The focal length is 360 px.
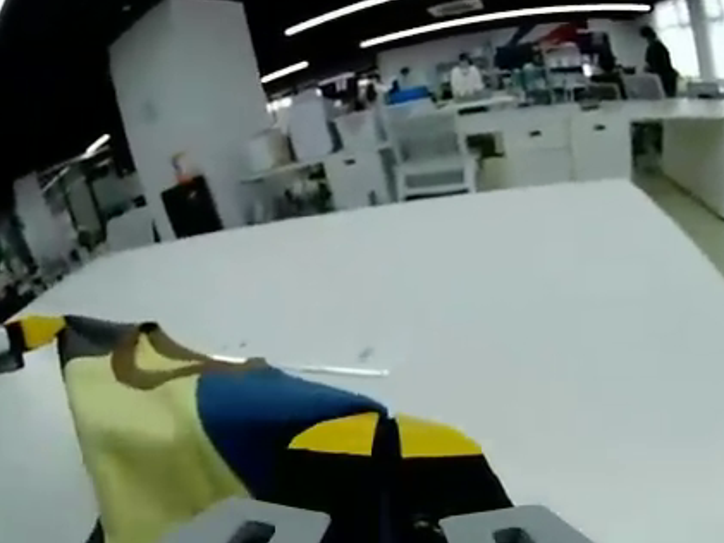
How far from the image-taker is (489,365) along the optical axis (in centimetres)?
35.6

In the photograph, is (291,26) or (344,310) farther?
(291,26)

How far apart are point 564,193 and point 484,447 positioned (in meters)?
0.62

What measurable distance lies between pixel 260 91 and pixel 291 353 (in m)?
3.55

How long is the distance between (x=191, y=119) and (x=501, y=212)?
2783 mm

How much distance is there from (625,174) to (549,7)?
4215 mm

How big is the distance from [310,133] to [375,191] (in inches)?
24.62

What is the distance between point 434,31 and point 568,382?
19.328 feet

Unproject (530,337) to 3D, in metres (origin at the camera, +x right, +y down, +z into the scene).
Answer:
(0.185, 0.076, 0.369)

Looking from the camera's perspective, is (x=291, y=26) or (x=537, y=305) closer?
(x=537, y=305)

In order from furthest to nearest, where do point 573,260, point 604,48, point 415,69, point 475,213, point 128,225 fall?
point 415,69 → point 604,48 → point 128,225 → point 475,213 → point 573,260

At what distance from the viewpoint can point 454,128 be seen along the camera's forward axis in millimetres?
1996

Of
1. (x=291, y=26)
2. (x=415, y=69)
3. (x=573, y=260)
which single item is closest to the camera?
(x=573, y=260)

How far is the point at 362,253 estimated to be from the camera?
70.1 cm

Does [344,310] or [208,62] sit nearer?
[344,310]

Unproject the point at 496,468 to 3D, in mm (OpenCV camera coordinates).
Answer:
(105, 161, 250)

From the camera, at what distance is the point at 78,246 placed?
13.290 feet

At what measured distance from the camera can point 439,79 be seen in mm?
5003

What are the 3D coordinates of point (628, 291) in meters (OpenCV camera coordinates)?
(0.332, 0.031, 0.368)

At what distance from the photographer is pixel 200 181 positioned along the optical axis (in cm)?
258.8

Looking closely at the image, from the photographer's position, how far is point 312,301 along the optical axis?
0.58 metres

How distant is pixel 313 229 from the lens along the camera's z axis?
907mm

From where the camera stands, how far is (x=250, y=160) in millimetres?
2578
